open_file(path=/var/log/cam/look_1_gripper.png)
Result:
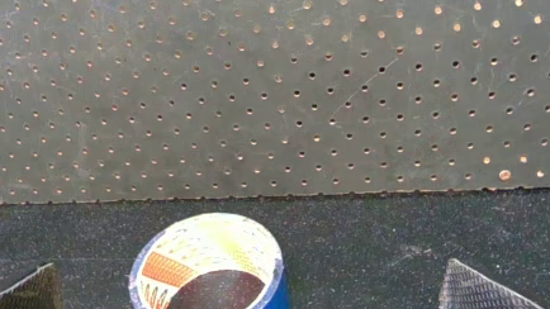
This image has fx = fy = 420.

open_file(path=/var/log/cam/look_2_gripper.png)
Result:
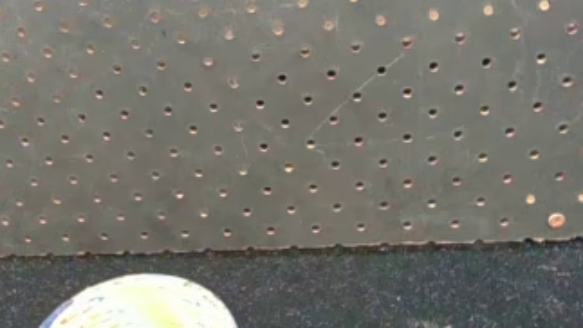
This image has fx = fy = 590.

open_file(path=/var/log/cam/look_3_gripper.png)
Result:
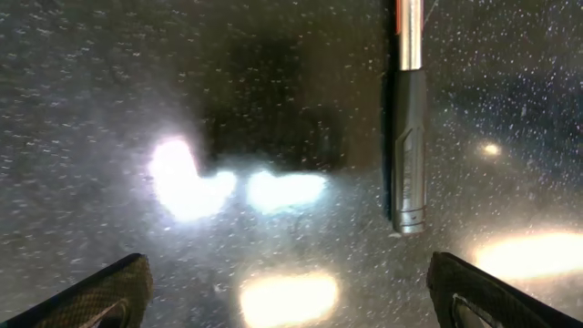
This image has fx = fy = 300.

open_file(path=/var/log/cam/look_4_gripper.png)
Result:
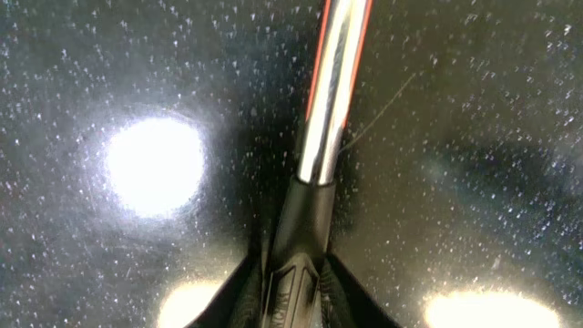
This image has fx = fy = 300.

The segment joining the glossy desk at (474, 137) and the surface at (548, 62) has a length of 26 mm.
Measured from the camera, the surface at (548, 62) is 79 mm away.
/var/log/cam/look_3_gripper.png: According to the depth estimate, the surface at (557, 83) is 137 mm from the camera.
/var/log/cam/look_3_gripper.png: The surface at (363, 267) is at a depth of 160 mm.
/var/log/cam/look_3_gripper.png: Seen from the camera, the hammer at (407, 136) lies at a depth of 132 mm.
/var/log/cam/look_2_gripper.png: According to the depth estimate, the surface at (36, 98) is 323 mm from the camera.
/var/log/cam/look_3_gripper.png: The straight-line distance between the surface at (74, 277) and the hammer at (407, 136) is 177 mm.
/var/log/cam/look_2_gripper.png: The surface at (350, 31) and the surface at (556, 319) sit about 171 mm from each other.
